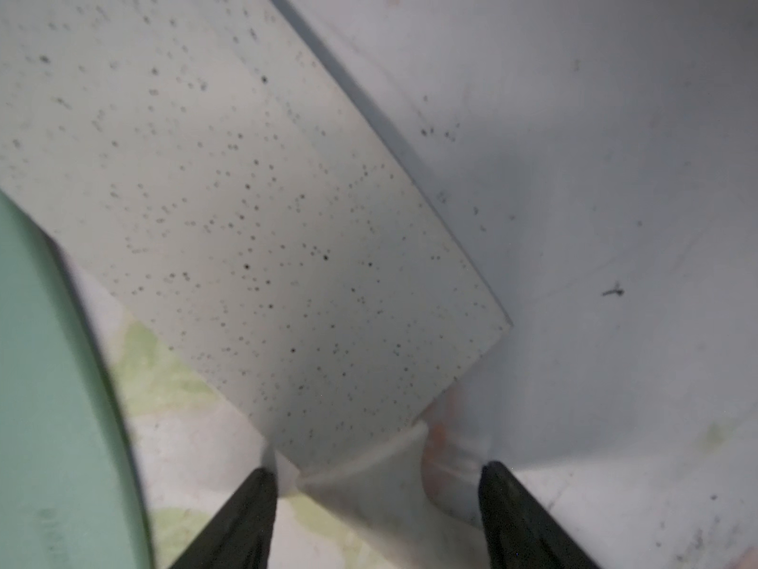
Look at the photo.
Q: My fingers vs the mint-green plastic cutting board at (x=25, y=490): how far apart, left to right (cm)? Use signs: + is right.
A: -10
